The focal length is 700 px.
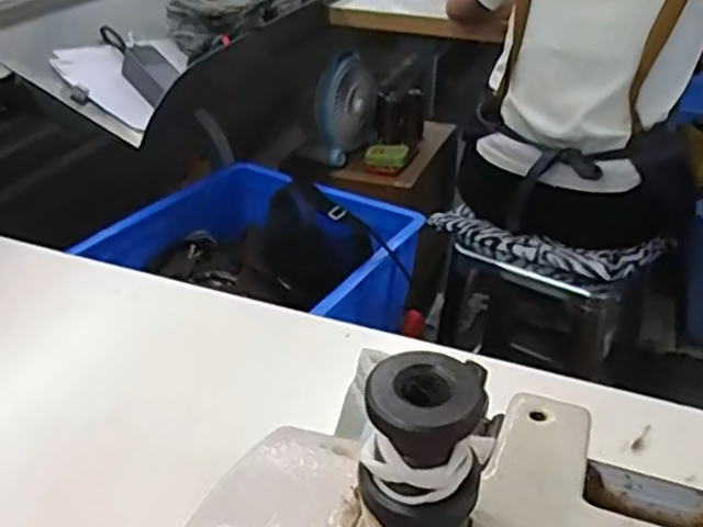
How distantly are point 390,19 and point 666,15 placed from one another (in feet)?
1.937

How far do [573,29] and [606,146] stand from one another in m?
0.184

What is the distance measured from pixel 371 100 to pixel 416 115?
146 millimetres

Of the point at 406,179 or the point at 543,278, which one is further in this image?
the point at 406,179

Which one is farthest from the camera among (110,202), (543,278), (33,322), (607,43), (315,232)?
(110,202)

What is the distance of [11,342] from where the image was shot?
52.7cm

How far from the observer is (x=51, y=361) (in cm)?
51.9

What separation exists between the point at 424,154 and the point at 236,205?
630 millimetres

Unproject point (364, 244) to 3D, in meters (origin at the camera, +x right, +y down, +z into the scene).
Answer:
(0.017, -0.026, 0.961)

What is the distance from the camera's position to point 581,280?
1154 millimetres

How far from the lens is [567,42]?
3.511 ft

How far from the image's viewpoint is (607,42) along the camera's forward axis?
3.405 feet

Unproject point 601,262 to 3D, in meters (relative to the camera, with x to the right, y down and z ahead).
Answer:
(0.395, -0.001, 1.113)

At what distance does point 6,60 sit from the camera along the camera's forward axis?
1132 millimetres

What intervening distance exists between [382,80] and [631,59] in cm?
173.7

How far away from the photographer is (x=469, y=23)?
4.608 ft

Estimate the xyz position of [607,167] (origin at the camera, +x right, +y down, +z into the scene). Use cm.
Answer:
(39.6, -14.8, 108.7)

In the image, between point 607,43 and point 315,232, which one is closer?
point 315,232

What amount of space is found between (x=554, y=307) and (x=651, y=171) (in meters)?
0.507

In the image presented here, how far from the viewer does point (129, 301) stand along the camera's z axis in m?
0.569

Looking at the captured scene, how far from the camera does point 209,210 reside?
121.5 cm

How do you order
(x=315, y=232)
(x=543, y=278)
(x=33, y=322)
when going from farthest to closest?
(x=543, y=278) → (x=315, y=232) → (x=33, y=322)

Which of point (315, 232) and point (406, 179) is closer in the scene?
point (315, 232)
